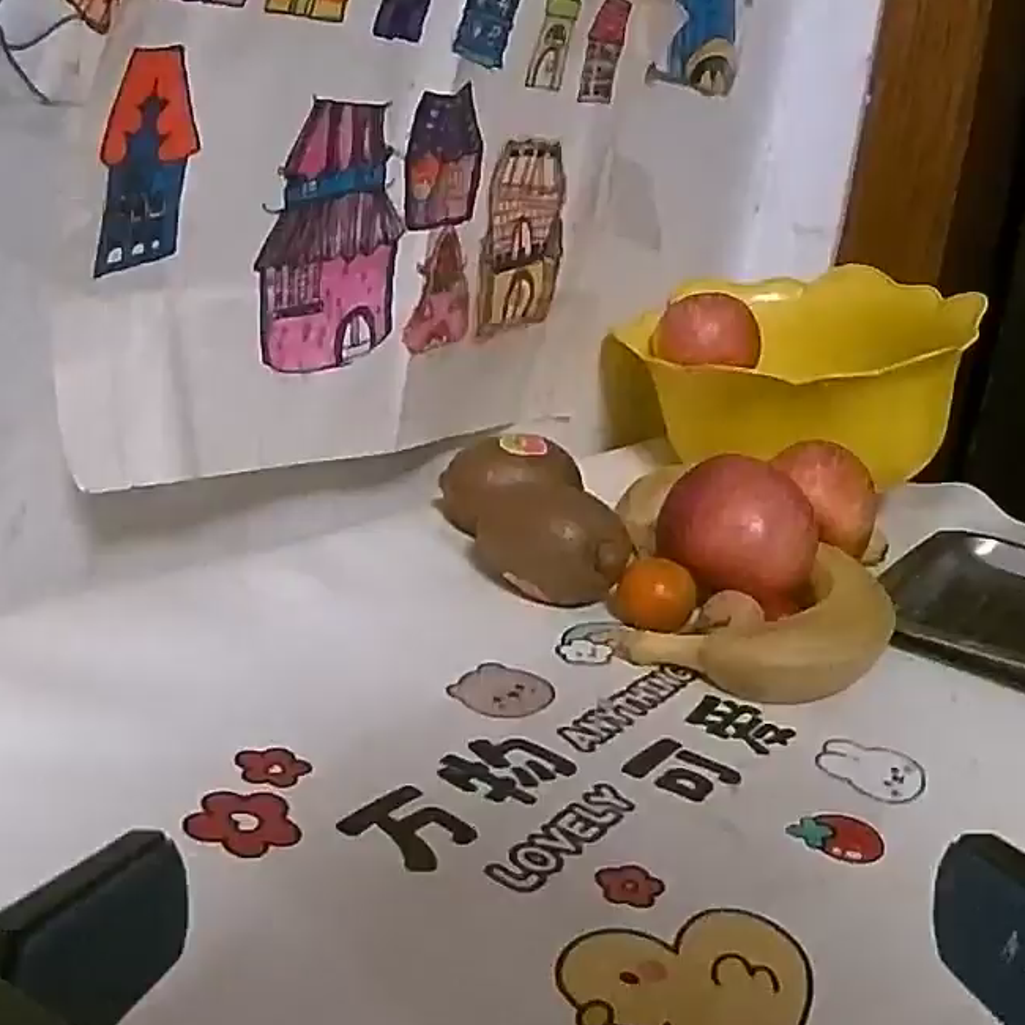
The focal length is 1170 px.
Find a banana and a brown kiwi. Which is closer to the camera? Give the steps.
Banana: at (808, 658), depth ≈ 43.0 cm
Brown kiwi: at (492, 465), depth ≈ 52.1 cm
Compare the depths: 43.0 < 52.1
Closer: banana
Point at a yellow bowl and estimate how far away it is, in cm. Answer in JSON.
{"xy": [869, 387], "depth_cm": 59.3}
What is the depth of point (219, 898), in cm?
27.2
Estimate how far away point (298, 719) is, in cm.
36.0
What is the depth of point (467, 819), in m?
0.328
